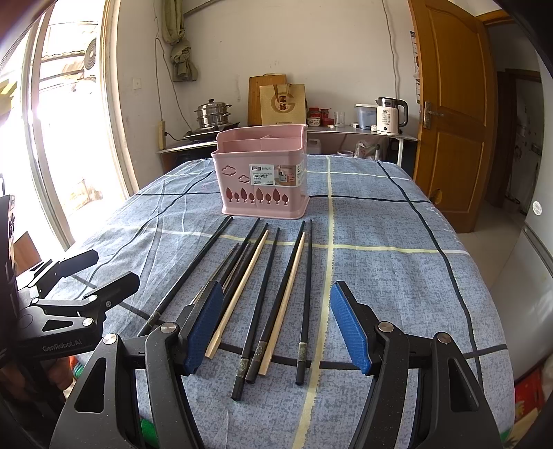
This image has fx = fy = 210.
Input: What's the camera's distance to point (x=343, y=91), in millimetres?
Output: Approximately 1314 millimetres.
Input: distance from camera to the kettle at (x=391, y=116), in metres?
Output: The depth is 0.979 metres.
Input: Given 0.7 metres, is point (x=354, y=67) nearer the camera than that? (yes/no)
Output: No.
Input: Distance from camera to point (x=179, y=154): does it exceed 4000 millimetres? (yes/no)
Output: No.
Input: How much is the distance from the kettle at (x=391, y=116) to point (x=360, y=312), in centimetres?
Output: Roughly 131.5 centimetres in a straight line.
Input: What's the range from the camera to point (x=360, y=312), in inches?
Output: Maybe 3.3 inches.
